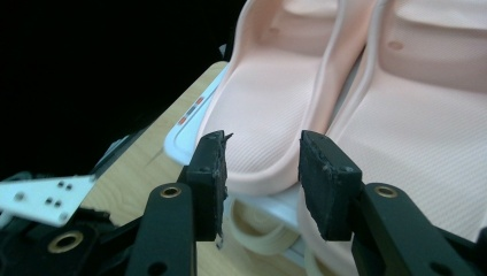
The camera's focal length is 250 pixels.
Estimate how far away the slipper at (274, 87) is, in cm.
21.0
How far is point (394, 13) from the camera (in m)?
0.19
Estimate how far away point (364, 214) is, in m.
0.07
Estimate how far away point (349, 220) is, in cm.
7.7
